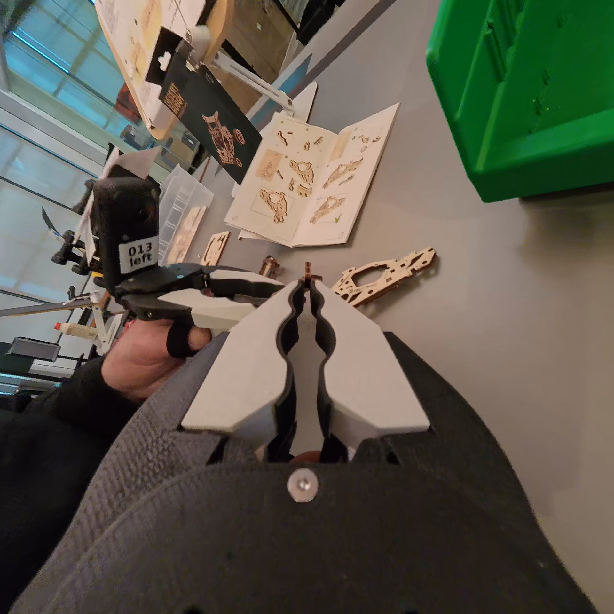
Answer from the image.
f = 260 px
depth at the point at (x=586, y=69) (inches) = 5.9
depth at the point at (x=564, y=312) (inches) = 4.8
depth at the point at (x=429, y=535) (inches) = 1.7
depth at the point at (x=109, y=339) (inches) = 41.3
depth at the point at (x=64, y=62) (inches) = 161.7
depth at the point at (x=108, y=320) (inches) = 46.6
